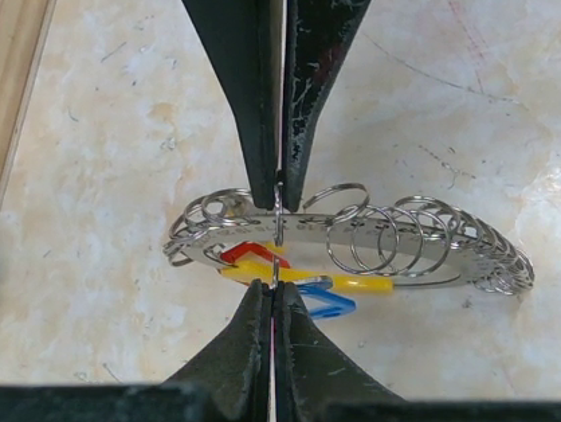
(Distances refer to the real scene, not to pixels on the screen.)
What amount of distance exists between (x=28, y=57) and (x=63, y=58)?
0.102 feet

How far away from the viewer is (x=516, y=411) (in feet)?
0.108

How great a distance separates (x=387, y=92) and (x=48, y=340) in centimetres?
26.0

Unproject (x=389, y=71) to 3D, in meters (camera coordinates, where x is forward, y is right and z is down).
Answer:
(0.281, 0.058, -0.073)

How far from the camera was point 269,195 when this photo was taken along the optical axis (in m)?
0.148

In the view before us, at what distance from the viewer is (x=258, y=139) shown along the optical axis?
0.132 meters

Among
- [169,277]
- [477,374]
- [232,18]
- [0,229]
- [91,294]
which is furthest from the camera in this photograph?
[0,229]

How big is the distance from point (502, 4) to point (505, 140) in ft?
0.237

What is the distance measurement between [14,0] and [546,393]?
17.06 inches

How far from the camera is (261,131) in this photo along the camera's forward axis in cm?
12.9

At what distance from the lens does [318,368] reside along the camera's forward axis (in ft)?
0.281

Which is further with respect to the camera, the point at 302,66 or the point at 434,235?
the point at 434,235

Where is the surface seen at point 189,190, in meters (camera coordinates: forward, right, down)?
(0.317, -0.055, -0.012)

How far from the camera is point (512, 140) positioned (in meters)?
0.244

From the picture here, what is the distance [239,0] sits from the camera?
0.346 feet

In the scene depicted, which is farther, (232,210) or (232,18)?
(232,210)

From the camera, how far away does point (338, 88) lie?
29.1 centimetres
